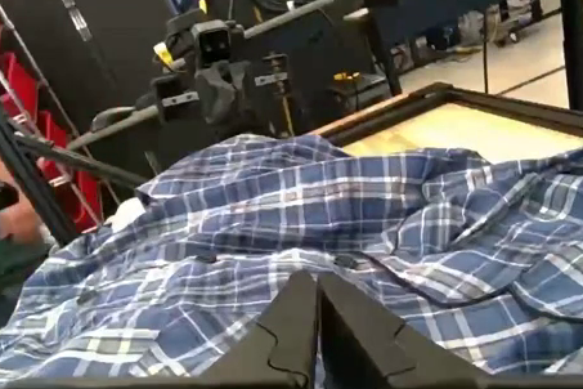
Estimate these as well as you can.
- For alignment with the plaid shirt seen at (x=518, y=254), what lateral step should the arm take? [centimetres] A rough figure will do.
- The off-center distance of the plaid shirt seen at (x=518, y=254) from the gripper centerline is 17 cm to the right.
- How far ahead of the fingertips is the plaid shirt seen at (x=518, y=254), measured along the gripper's pointing direction? [centimetres] A rough figure will do.
- Moving straight along its axis, the tool tip reaches the level of the plaid shirt seen at (x=518, y=254) after 18 cm.
